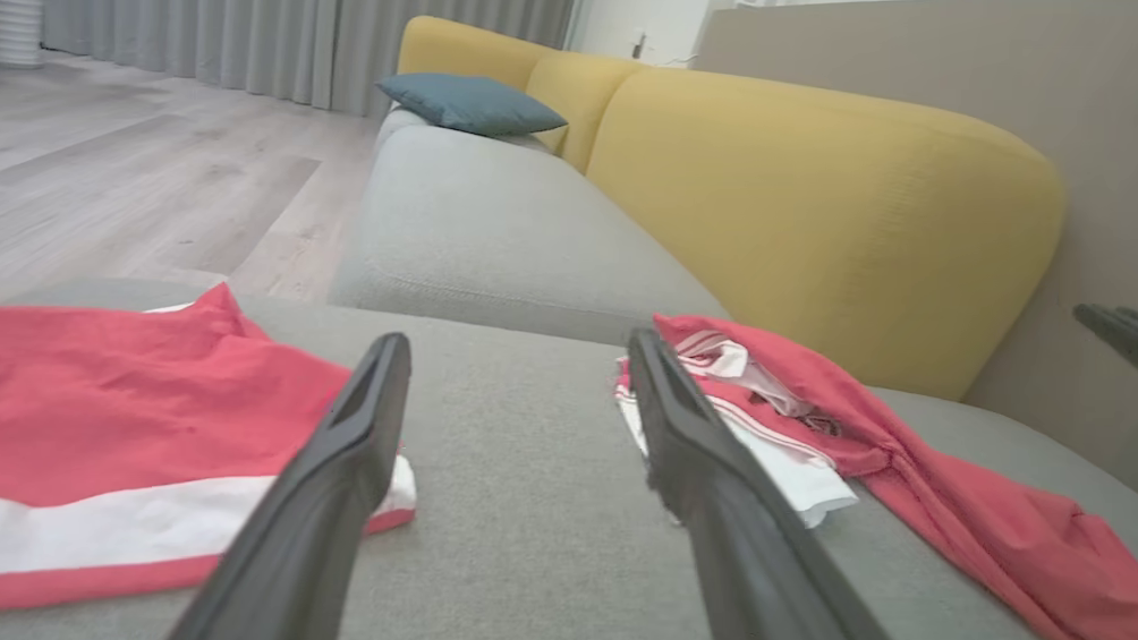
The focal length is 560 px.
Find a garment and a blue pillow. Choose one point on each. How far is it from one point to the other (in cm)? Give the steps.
Garment: at (43, 450), depth ≈ 24.7 cm
Blue pillow: at (461, 102), depth ≈ 168.1 cm
Gap across the image ≈ 67.6 cm
Depth gap = 168.1 - 24.7 = 143.4 cm
Straight-line distance = sqrt(gap across the image^2 + depth gap^2) = sqrt(67.6^2 + 143.4^2) = 158.5 cm
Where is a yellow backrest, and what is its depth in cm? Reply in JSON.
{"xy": [855, 210], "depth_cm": 69.1}
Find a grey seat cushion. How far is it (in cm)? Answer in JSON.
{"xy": [492, 244], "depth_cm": 75.4}
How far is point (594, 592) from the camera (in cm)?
26.1
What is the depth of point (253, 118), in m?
2.772
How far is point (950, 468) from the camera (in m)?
0.371
